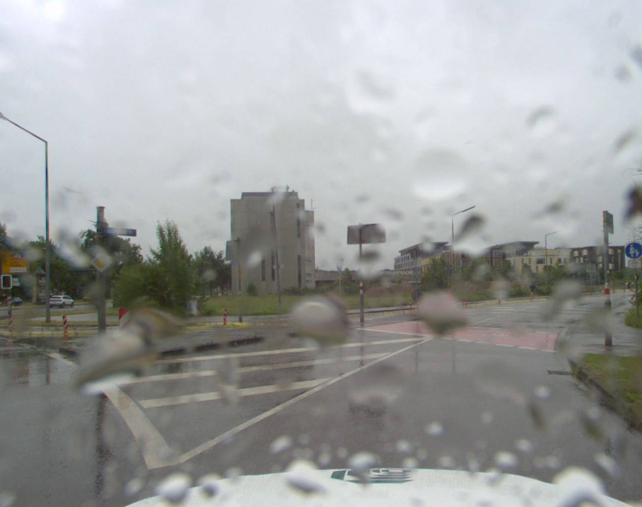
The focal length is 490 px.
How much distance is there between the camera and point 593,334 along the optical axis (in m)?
14.5

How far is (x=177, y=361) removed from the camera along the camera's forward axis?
1148 cm

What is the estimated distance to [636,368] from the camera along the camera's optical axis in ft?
26.9

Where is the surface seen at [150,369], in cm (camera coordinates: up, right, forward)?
(-264, -383, 1138)

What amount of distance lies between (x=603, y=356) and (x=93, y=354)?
1120 cm

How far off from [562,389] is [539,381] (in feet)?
2.19

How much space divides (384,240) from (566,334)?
26.5 feet

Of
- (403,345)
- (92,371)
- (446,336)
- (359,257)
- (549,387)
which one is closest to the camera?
(549,387)

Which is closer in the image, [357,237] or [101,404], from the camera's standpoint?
[101,404]

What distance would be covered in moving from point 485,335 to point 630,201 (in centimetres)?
960

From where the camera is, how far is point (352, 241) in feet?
69.6

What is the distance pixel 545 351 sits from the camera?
11460 millimetres

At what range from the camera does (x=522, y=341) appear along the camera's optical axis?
533 inches

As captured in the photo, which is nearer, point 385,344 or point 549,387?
point 549,387

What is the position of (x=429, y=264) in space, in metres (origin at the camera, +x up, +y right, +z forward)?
(-1.34, 13.48, 58.71)

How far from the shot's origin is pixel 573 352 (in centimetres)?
1077

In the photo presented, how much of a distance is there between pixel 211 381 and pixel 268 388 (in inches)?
47.9

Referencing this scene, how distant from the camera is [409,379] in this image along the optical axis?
8.16 metres

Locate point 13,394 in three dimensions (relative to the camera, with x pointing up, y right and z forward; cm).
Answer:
(-955, -2070, 3460)

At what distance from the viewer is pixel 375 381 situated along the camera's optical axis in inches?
313

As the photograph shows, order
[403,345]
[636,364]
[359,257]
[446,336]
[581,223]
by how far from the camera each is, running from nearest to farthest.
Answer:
[581,223] < [636,364] < [403,345] < [446,336] < [359,257]

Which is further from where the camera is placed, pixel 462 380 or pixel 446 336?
pixel 446 336

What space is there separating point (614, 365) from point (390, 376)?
167 inches
